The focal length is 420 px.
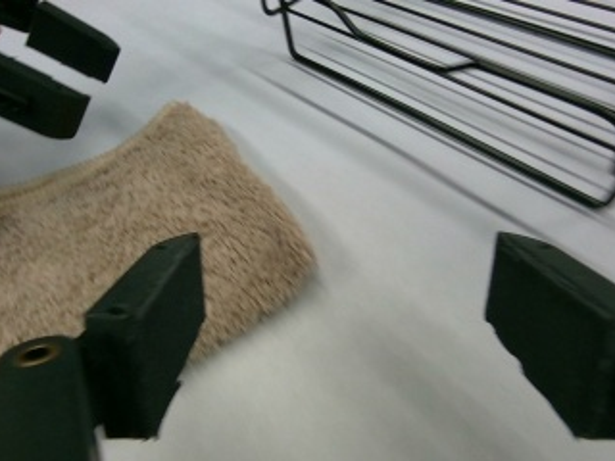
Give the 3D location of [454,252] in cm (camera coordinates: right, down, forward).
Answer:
(6.1, 0.9, 17.3)

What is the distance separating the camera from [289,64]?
269 millimetres

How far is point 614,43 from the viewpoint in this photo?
0.239 meters

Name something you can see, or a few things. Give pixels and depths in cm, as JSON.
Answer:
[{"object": "towel", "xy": [123, 239], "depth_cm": 18.0}]

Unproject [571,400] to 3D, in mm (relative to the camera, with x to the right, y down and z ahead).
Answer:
(46, 30, 73)

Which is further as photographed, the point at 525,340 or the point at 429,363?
the point at 429,363

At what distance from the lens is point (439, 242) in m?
0.177

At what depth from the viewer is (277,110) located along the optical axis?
0.242m

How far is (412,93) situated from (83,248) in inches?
7.37

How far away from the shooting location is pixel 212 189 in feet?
0.619

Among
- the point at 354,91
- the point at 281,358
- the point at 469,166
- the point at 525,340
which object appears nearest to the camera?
the point at 525,340

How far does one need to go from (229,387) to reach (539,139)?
18.2 centimetres

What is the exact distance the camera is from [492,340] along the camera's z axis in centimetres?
15.0

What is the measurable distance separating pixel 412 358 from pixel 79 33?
8.79 inches

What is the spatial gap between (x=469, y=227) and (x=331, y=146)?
8.2cm

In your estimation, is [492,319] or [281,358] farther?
[281,358]

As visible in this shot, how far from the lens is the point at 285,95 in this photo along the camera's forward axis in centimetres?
25.0

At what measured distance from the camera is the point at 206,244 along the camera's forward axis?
17.3 centimetres
